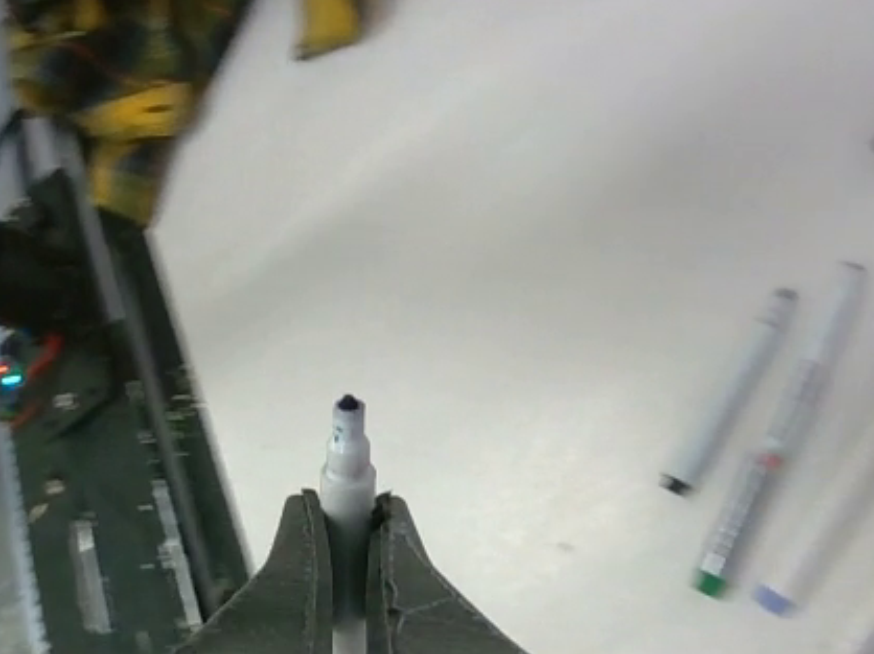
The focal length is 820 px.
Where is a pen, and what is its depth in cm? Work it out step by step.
Position in the image: (799, 400)
Edge pixels: (705, 594), (862, 268)
Span in the image = sqrt((862 - 705)^2 + (594 - 268)^2) = 362 px
Real span ≈ 13.0 cm
Distance = focal length * real span / span in the image = 820 * 13.0 / 362 = 29.4 cm
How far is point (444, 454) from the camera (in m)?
0.368
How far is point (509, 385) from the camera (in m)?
0.358
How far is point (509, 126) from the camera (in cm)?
38.8
